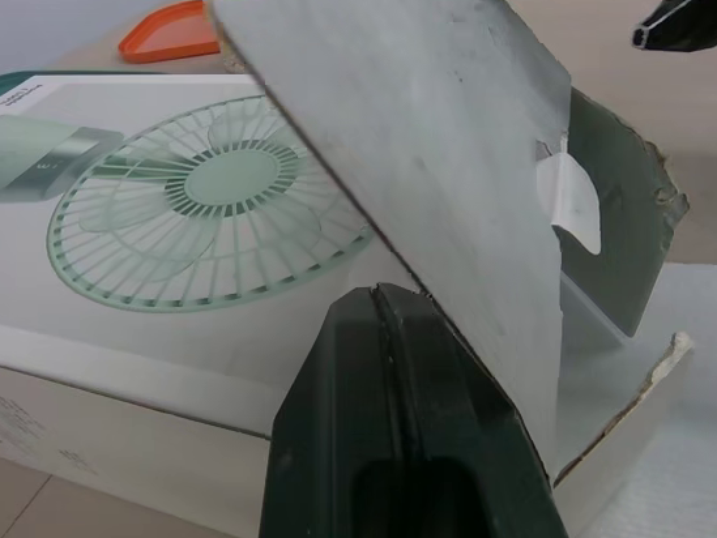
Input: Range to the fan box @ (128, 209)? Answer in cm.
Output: Around 15.9 centimeters
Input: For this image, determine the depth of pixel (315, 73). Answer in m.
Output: Around 0.064 meters
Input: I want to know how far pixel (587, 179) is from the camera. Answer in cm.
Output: Around 14.1 centimeters
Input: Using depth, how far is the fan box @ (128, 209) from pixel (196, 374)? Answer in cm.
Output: Around 7.3 centimeters
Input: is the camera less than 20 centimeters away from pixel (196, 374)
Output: Yes
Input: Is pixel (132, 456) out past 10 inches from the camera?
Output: No
